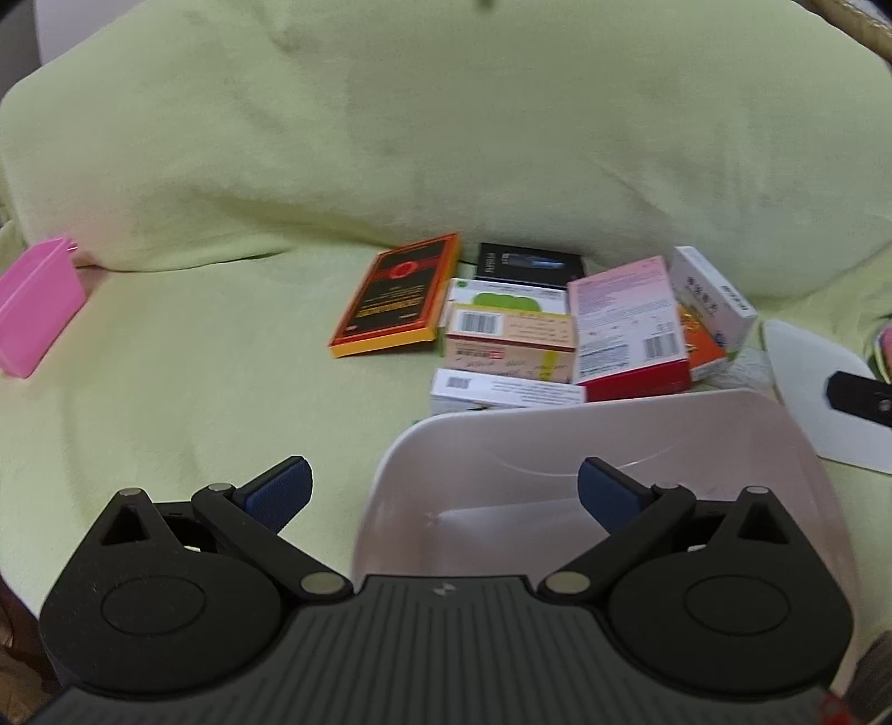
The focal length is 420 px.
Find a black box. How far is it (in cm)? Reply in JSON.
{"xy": [527, 262], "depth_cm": 44.9}
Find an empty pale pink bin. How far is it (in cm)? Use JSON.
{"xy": [558, 441], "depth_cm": 23.8}
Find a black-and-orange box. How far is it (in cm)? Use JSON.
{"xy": [398, 295], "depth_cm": 41.7}
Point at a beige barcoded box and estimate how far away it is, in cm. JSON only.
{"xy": [509, 341], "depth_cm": 31.9}
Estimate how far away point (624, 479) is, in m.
0.11
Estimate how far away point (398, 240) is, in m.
0.53
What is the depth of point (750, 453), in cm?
24.4
